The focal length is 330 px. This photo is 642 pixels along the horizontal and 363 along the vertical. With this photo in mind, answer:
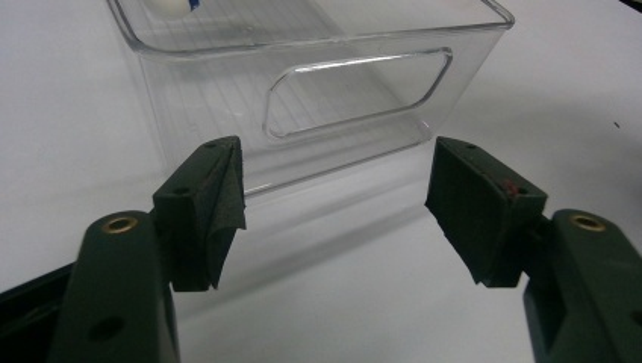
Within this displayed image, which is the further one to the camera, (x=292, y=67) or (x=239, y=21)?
(x=239, y=21)

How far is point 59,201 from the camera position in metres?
0.14

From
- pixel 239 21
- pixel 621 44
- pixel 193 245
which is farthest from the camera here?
pixel 621 44

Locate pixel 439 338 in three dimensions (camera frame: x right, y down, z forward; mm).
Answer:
(50, 66, 137)

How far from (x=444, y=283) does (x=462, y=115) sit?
13.2cm

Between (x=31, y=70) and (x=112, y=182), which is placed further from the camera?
(x=31, y=70)

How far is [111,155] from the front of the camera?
0.15m

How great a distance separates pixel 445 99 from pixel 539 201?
0.377ft

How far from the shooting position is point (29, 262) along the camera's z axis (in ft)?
0.39

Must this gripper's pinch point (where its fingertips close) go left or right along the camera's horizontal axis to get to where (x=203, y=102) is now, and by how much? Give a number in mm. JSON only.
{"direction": "left", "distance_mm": 41}

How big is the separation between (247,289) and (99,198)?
75 millimetres

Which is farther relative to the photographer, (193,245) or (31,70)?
(31,70)

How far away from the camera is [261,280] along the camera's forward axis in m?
0.14

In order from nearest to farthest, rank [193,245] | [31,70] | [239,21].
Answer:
[193,245], [31,70], [239,21]

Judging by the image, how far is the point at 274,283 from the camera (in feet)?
0.45

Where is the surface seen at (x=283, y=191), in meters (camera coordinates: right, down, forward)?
(-0.018, 0.005, 0.163)

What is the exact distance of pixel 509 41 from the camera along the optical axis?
32.8cm

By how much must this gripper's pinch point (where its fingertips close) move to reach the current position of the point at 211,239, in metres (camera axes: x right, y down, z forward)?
(-0.032, 0.019, -0.027)

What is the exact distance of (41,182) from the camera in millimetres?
139

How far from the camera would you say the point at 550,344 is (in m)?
0.07

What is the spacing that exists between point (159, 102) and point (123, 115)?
0.09 meters

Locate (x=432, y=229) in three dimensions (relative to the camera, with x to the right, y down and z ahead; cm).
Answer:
(5.7, 2.4, 17.0)

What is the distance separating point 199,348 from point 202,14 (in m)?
0.22

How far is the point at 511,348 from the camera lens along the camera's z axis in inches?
5.56

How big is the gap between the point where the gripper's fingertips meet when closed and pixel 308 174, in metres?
0.06

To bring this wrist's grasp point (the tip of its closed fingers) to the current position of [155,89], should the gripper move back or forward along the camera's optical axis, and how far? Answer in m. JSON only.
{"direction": "back", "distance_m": 0.018}

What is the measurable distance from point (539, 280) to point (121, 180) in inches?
6.26
